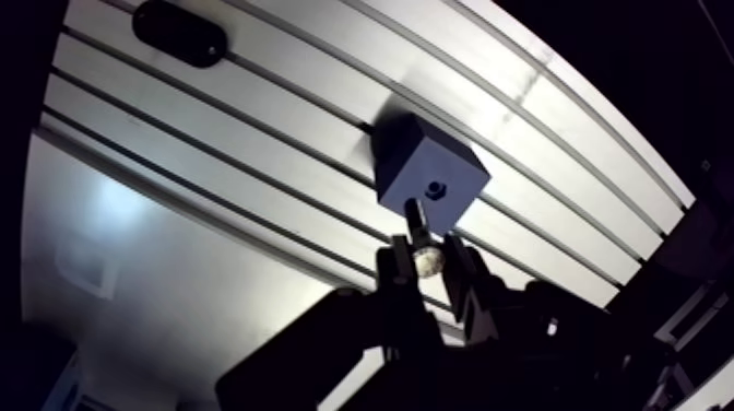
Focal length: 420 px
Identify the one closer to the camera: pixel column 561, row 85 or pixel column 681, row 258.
Pixel column 561, row 85
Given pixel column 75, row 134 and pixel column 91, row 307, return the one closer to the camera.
Pixel column 75, row 134
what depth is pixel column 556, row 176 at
43.1 centimetres
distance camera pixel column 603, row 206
45.0 centimetres
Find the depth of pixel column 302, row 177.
43.3 centimetres
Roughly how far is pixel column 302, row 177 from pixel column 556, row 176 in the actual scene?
28.2 centimetres
